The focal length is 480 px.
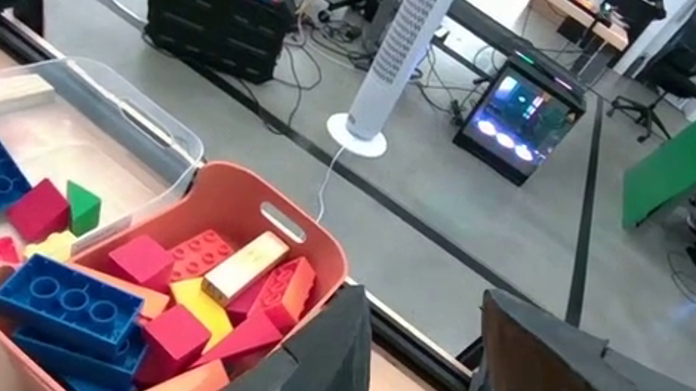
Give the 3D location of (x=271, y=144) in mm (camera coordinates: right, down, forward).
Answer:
(-326, -219, 2149)

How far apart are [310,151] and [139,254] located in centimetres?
191.9

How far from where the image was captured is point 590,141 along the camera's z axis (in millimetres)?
4041

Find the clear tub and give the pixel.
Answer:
(126, 104)

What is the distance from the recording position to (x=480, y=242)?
228.2 centimetres

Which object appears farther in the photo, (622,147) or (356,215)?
(622,147)

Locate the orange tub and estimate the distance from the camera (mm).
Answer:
(292, 211), 393 mm

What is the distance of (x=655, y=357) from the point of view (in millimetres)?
2213

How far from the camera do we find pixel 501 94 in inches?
106.72

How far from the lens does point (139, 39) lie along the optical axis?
230.5 cm

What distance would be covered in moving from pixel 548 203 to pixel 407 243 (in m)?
1.30

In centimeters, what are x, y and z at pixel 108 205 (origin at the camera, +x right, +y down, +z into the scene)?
(-20.1, 0.9, 42.1)

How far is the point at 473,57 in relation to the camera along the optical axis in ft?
10.45

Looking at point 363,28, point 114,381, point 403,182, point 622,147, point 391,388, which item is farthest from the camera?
point 622,147

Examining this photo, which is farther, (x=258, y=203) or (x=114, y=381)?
(x=258, y=203)

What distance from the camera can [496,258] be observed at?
2.25 metres

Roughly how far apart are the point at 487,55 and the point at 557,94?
726mm

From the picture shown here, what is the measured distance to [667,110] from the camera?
17.672ft

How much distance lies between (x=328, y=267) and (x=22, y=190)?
23.3 centimetres
